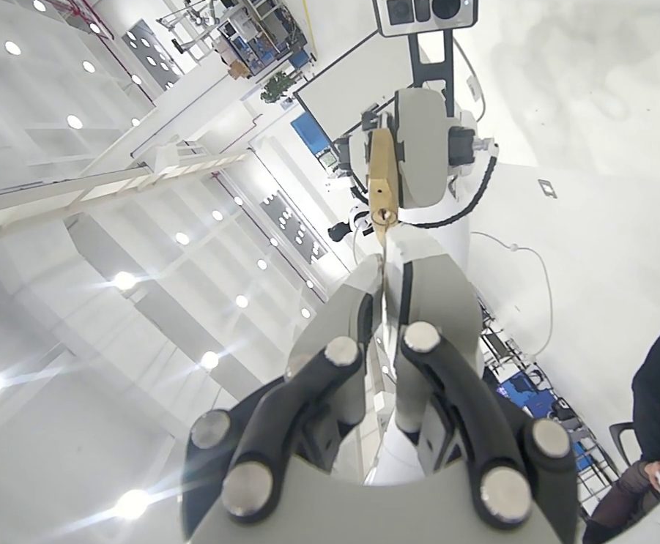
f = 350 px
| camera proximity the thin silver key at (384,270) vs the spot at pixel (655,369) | The thin silver key at (384,270) |
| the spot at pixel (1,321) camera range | 3.2 meters |
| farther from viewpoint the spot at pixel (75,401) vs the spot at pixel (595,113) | The spot at pixel (75,401) |
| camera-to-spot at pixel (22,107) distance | 3.8 meters |
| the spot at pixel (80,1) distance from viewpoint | 5.3 meters |
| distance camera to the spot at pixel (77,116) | 4.4 meters |
